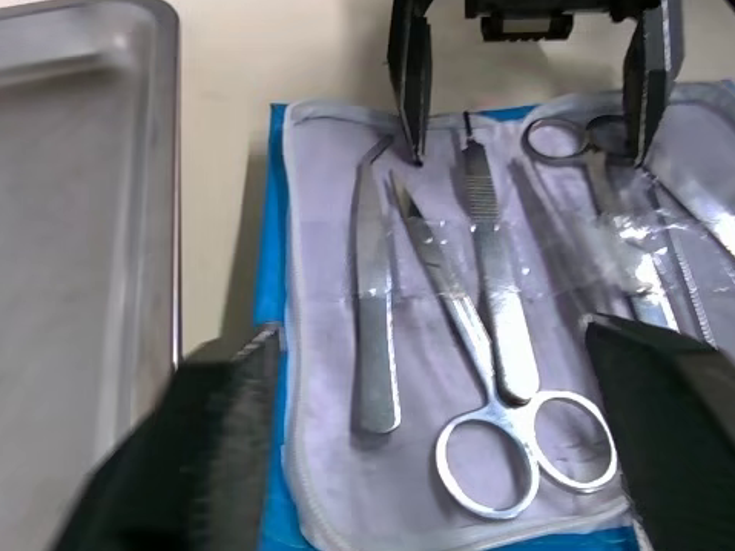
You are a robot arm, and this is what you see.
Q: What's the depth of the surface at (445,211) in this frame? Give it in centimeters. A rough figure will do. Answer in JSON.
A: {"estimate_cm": 20}
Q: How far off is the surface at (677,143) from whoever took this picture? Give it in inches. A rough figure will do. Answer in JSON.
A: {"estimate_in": 8}
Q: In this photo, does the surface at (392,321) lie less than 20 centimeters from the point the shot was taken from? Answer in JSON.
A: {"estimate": true}
